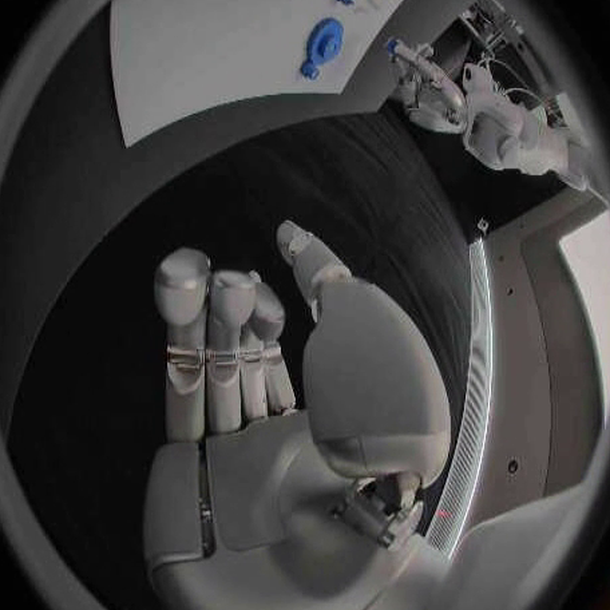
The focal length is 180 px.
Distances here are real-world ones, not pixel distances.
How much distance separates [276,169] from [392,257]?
771mm

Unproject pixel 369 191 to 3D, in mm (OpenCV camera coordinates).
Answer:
(421, -581, 1036)

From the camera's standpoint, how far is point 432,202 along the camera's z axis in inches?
60.61

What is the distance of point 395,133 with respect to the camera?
1499 mm

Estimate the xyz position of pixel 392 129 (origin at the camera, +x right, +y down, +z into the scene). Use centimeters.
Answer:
(97.5, -154.0, 149.4)

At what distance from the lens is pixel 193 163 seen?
0.18 meters

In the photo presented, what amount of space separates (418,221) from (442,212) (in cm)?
80.1

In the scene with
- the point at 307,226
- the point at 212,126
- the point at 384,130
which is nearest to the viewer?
the point at 212,126

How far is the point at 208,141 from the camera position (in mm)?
170

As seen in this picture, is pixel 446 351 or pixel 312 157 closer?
pixel 312 157

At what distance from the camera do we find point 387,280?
0.96 m

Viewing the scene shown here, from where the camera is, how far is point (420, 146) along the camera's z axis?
1.80 meters

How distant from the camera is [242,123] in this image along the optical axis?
194mm

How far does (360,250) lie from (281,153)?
0.57 m

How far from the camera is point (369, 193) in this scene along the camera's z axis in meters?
1.03

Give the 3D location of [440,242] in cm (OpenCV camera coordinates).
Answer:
(132.2, -48.6, 143.7)

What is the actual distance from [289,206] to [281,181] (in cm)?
11.6

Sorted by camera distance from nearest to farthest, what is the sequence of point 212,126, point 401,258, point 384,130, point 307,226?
1. point 212,126
2. point 307,226
3. point 401,258
4. point 384,130

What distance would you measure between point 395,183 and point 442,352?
1.12 metres

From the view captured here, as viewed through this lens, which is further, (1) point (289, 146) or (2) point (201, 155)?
(1) point (289, 146)

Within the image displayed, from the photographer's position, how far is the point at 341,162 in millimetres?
970

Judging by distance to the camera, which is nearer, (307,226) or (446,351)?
(307,226)

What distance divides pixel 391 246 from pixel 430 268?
50.7 centimetres
